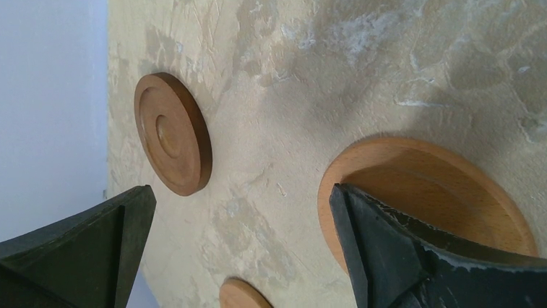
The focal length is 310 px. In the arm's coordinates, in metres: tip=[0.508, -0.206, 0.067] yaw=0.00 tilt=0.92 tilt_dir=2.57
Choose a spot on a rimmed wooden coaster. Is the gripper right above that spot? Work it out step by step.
Rimmed wooden coaster: at (171, 127)
Spot straight below the gripper: (301, 163)
Error right in the image ≈ -0.134 m
Error up in the image ≈ -0.013 m (measured in the arm's xy plane; from this camera angle, the point appears above the landing spot)
Image right, in the arm's axes = (cos(yaw), sin(yaw)) = (cos(0.00), sin(0.00)) = (1.000, 0.000)
Image up, in the arm's axes = (-sin(yaw), cos(yaw)) = (0.000, 1.000)
Move = error right × image right + error up × image up = -0.134 × (1.000, 0.000) + (-0.013) × (0.000, 1.000) = (-0.134, -0.013) m
Goal = tip + move = (0.508, -0.206) + (-0.134, -0.013) = (0.374, -0.219) m
Length of the move = √((-0.134)² + (-0.013)²) = 0.135 m
Lined up (within 0.02 m)? 0.135 ≥ 0.02, so no
